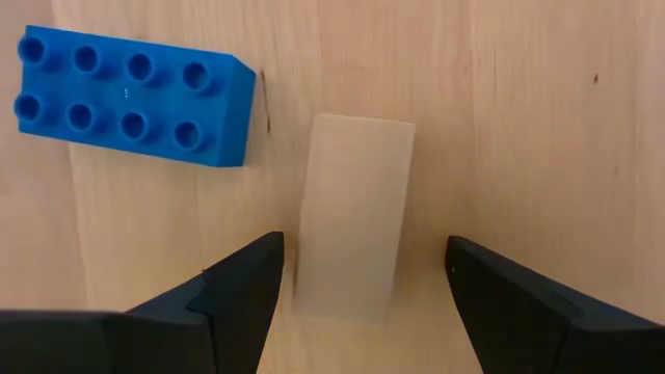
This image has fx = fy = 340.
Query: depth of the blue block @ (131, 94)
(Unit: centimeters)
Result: roughly 9 cm
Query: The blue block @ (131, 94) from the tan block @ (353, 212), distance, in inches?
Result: roughly 3 in
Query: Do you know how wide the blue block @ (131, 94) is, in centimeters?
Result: roughly 3 cm
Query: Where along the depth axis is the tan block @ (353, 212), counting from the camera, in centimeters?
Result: roughly 10 cm
